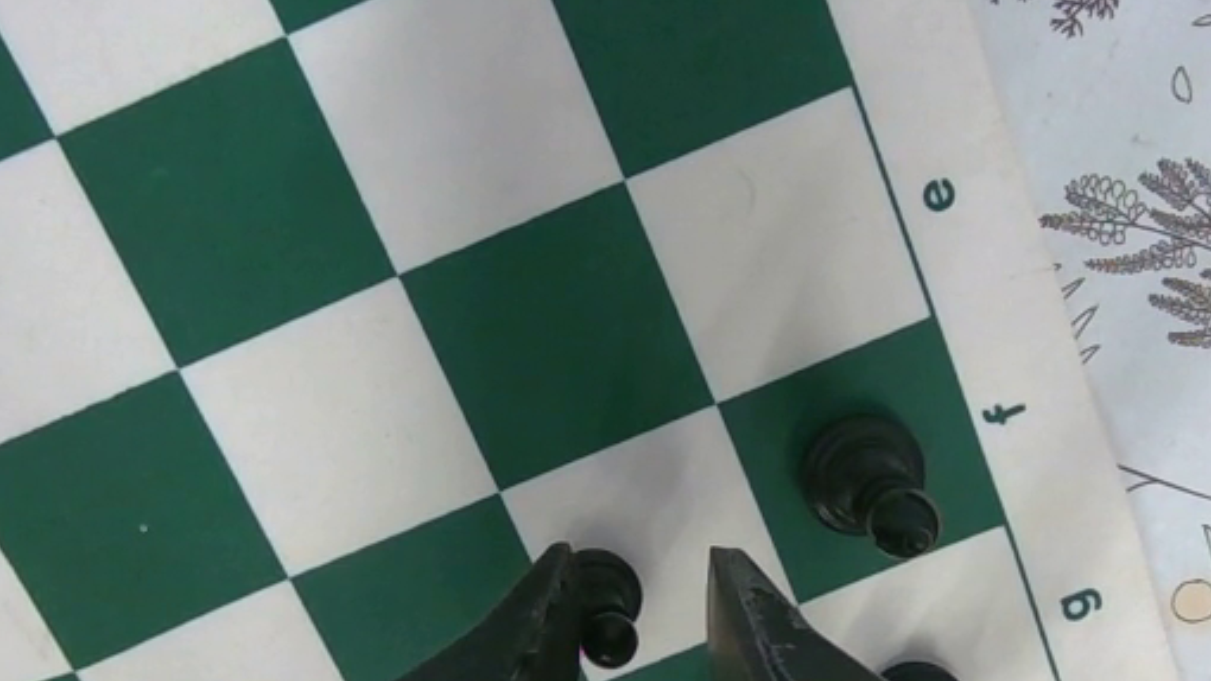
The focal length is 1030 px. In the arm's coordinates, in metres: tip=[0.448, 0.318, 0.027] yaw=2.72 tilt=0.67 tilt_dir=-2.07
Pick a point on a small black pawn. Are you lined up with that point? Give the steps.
Small black pawn: pixel (609, 584)
Spot straight below the gripper: (640, 535)
Offset right in the image ≈ -0.005 m
Offset up in the image ≈ -0.008 m
Image right, in the arm's axes = (cos(yaw), sin(yaw)) = (cos(2.72), sin(2.72)) = (-0.912, 0.409)
Image up, in the arm's axes = (-sin(yaw), cos(yaw)) = (-0.409, -0.912)
Move = offset right * image right + offset up * image up = -0.005 * (-0.912, 0.409) + (-0.008) * (-0.409, -0.912) = (0.008, 0.005) m
Target = tip + move = (0.448, 0.318) + (0.008, 0.005) = (0.456, 0.323) m
Length of the move = sqrt(0.008^2 + 0.005^2) = 0.009 m
Lined up (within 0.02 m)? 0.009 < 0.02, so yes
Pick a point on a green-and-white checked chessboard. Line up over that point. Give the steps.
Green-and-white checked chessboard: pixel (281, 231)
Spot straight below the gripper: (640, 535)
Offset right in the image ≈ -0.053 m
Offset up in the image ≈ 0.049 m
Image right, in the arm's axes = (cos(yaw), sin(yaw)) = (cos(2.72), sin(2.72)) = (-0.912, 0.409)
Image up, in the arm's axes = (-sin(yaw), cos(yaw)) = (-0.409, -0.912)
Move = offset right * image right + offset up * image up = -0.053 * (-0.912, 0.409) + 0.049 * (-0.409, -0.912) = (0.028, -0.066) m
Target = tip + move = (0.448, 0.318) + (0.028, -0.066) = (0.476, 0.252) m
Length of the move = sqrt(0.028^2 + (-0.066)^2) = 0.072 m
Lined up before moving (within 0.02 m)? 0.072 >= 0.02, so no
